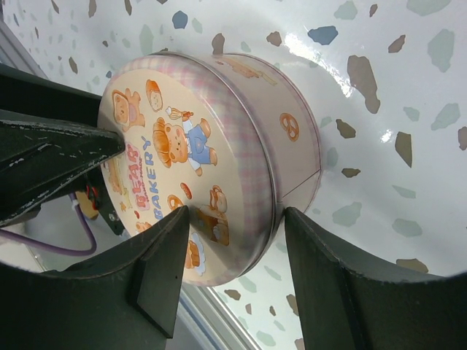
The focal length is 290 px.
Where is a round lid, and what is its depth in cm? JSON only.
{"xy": [193, 154], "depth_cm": 13.3}
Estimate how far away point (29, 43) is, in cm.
36.2
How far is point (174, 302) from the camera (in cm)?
11.6
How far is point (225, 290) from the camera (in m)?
0.278
